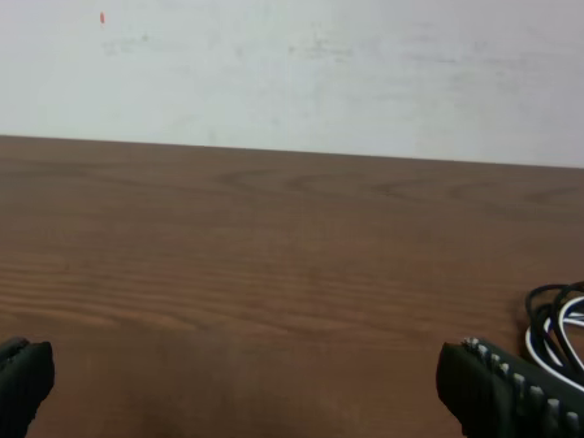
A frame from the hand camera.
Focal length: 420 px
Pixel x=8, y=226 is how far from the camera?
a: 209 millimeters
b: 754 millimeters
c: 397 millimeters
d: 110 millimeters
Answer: c
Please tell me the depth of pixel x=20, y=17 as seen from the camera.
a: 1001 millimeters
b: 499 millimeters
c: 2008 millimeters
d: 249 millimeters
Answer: b
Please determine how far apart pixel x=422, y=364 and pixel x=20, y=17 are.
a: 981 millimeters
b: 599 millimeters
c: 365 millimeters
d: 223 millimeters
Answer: b
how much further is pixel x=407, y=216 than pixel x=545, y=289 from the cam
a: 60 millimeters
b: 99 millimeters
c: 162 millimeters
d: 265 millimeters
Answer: b
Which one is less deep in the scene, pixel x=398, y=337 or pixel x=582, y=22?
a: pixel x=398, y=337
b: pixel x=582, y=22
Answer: a
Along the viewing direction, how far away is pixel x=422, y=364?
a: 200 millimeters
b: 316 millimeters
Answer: b
